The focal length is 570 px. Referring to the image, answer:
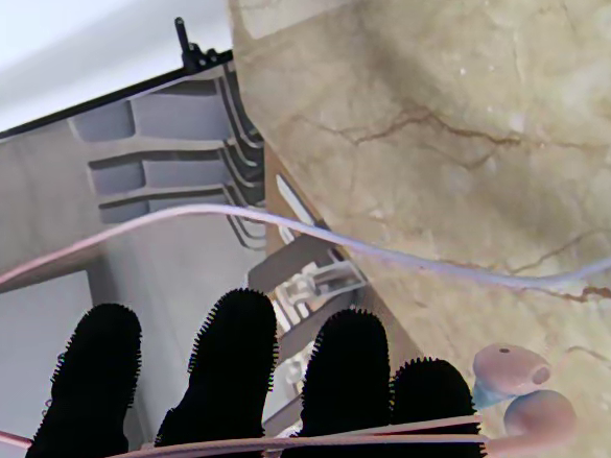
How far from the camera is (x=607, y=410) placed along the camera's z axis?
0.352 metres

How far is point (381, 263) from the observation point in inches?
23.19

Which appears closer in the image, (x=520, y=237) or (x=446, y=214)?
(x=520, y=237)

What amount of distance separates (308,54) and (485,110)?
0.261m

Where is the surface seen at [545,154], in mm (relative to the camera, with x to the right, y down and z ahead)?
(116, -36, 331)

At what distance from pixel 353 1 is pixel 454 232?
0.615 feet

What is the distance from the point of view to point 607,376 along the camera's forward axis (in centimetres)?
34.3

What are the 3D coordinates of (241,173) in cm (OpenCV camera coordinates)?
(-10.1, -8.5, 89.7)

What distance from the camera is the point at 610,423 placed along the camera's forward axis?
35.1 centimetres

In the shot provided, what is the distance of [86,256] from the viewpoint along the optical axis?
0.759 metres

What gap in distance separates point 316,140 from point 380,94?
0.182 m

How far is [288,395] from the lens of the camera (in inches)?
22.75

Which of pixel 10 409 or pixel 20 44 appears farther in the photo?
pixel 20 44

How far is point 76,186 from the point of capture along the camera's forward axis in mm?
883

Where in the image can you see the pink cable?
[235, 448]

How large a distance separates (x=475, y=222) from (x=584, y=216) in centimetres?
9.4

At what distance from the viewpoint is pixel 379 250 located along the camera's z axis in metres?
0.568

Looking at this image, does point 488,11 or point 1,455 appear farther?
point 1,455
